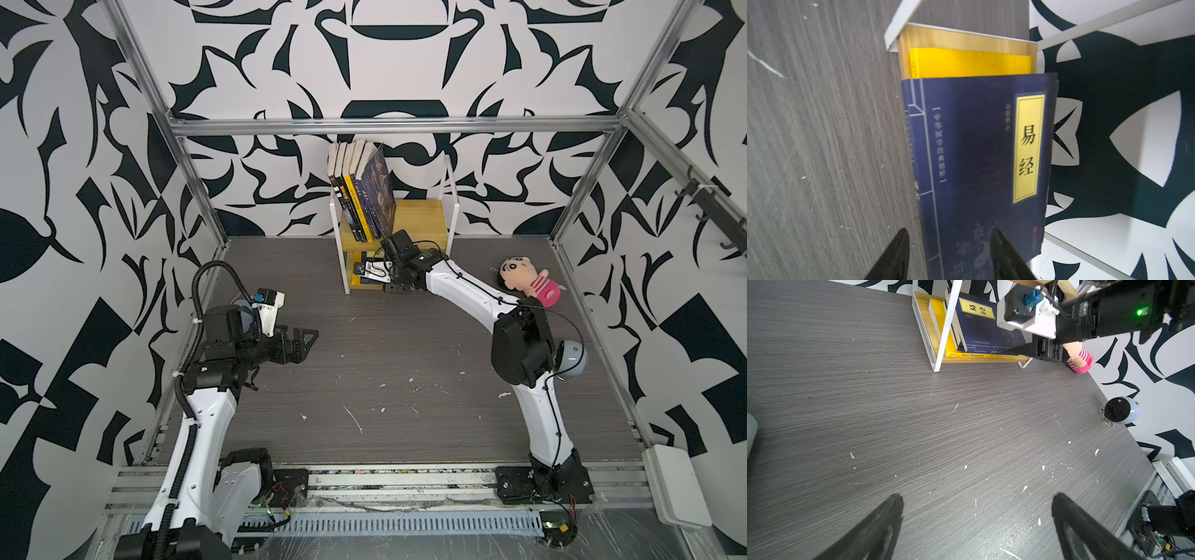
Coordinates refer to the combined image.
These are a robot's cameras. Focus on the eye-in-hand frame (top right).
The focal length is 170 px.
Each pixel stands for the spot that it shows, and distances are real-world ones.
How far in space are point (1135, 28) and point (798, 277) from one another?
1.486 feet

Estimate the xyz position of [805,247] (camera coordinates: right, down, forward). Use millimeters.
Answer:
(-145, 88, 134)

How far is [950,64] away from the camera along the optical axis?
147mm

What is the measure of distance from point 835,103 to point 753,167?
70mm

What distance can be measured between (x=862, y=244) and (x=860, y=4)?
0.702 feet

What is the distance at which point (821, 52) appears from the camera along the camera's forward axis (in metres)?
0.13

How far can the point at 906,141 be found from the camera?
18.2 cm

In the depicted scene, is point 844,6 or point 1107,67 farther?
point 1107,67

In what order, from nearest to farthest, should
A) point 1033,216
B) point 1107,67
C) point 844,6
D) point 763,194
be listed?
point 763,194 → point 844,6 → point 1033,216 → point 1107,67

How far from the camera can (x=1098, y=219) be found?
0.33 metres

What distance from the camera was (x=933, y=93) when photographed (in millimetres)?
105

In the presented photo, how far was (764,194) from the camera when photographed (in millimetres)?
113

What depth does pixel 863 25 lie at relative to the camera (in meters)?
0.14

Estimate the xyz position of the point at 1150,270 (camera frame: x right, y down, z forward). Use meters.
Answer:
(0.271, 0.185, 0.294)

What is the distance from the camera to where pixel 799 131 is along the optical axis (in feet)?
0.40

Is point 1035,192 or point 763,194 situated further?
point 1035,192

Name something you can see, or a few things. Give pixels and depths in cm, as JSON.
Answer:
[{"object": "yellow book", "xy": [970, 62], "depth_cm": 16.0}, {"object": "shelf", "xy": [957, 36], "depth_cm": 16.5}, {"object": "navy book", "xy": [970, 157], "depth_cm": 12.9}]

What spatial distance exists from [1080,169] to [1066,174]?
2.6 centimetres
